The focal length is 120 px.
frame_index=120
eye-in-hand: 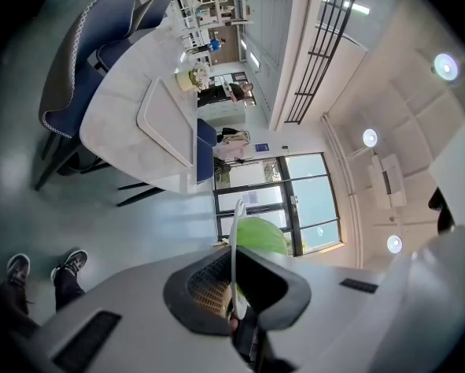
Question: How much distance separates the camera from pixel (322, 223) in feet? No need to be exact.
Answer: 12

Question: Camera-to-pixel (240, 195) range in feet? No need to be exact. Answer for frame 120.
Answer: 13

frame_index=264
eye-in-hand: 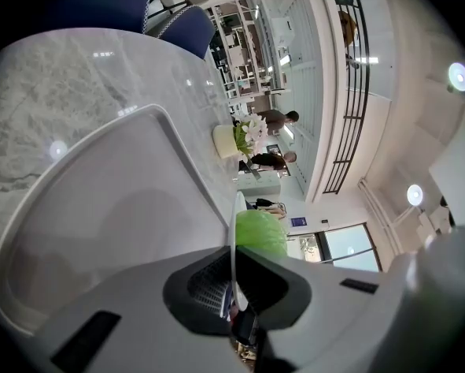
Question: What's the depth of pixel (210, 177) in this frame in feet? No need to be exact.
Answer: 1

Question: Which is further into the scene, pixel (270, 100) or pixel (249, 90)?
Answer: pixel (270, 100)

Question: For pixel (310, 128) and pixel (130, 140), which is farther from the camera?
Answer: pixel (310, 128)

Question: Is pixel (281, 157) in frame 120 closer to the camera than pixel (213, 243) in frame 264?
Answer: no

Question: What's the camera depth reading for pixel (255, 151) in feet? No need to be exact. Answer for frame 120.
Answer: 13

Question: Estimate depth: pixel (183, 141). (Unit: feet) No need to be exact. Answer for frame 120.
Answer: 2

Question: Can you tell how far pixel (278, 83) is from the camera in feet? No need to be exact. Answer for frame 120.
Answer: 8

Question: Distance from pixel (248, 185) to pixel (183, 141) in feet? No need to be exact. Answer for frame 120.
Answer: 11

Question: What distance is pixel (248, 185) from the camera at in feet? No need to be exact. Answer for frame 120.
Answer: 13

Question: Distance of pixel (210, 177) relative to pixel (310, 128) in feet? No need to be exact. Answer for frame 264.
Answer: 12

